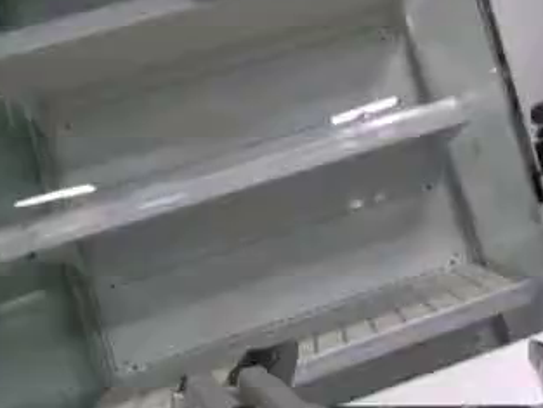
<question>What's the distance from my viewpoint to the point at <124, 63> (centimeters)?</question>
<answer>Roughly 132.2 centimeters</answer>
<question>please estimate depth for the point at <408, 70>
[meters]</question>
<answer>Roughly 1.403 meters</answer>
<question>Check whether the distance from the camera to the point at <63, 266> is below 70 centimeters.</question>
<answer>Nope</answer>
